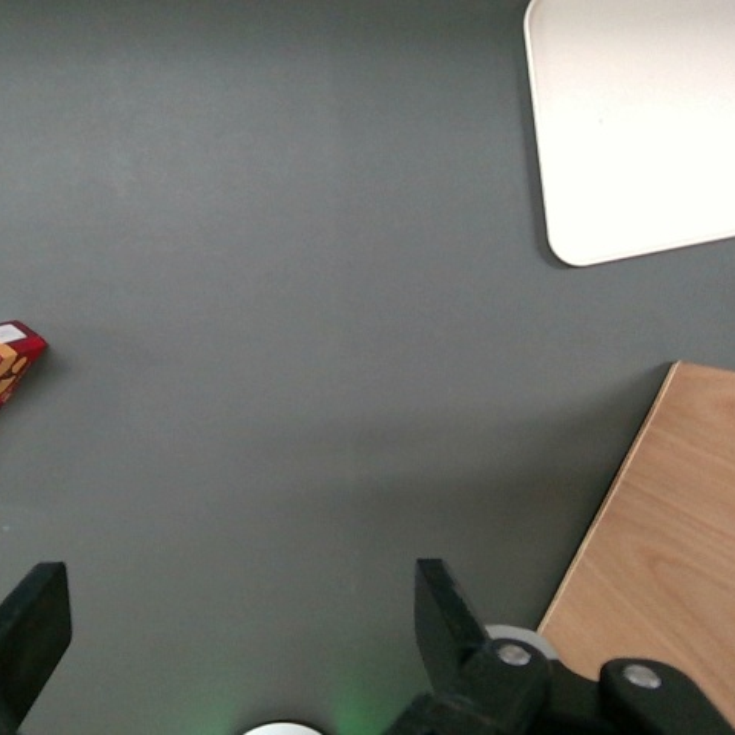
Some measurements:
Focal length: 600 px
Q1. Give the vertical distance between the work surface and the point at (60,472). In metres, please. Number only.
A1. 0.000

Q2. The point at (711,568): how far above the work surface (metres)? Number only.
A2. 0.161

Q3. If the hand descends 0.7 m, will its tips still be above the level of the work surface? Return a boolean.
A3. False.

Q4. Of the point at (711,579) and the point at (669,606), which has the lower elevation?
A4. point at (669,606)

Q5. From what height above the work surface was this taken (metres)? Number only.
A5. 0.614

